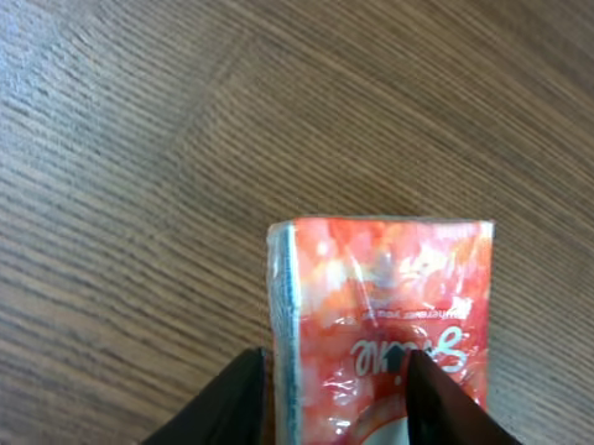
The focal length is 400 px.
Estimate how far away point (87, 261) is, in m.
0.098
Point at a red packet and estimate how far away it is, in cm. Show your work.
Location: (380, 279)
Edges: (275, 331), (485, 331)
Apparent span = 485 - 275 = 210 px
Real span: about 5.0 cm
Distance = focal length * real span / apparent span = 400 * 5.0 / 210 = 9.5 cm
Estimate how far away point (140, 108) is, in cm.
10.4
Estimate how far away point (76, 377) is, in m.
0.096
